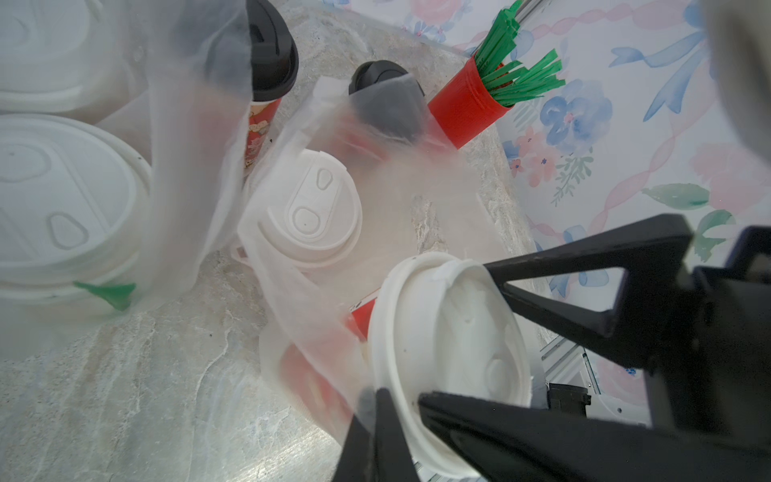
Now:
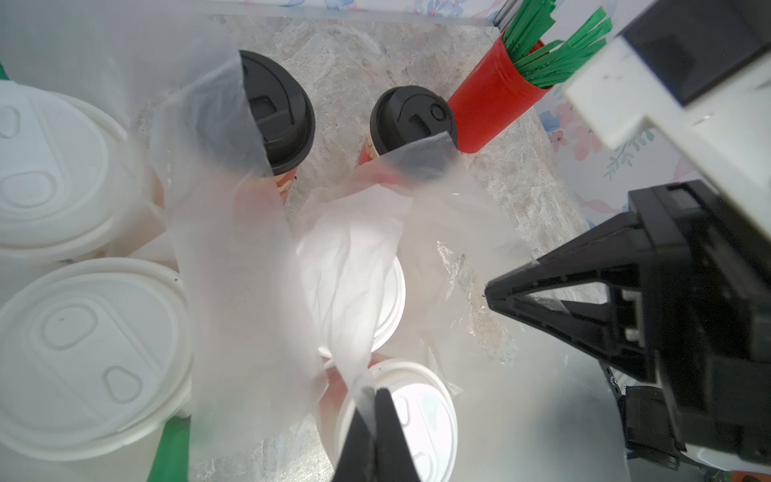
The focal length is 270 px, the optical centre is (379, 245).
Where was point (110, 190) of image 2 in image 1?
[85, 58]
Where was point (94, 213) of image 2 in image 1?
[64, 74]
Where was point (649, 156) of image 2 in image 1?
[587, 188]
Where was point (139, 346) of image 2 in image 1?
[91, 202]
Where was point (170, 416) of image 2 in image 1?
[111, 279]
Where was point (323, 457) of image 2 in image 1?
[260, 414]
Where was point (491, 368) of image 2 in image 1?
hidden
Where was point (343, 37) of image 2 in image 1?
[335, 30]
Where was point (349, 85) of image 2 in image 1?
[335, 72]
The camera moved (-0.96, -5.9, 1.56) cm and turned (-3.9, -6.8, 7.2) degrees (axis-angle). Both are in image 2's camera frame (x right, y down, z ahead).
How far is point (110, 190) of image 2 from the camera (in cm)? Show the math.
Same point in image 1: (85, 58)
Lens distortion: small, but non-square pixels can throw off triangulation
Estimated depth ≈ 14.5 cm
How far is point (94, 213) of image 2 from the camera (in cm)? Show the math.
Same point in image 1: (64, 74)
Lens distortion: small, but non-square pixels can throw off triangulation
Estimated depth ≈ 14.1 cm
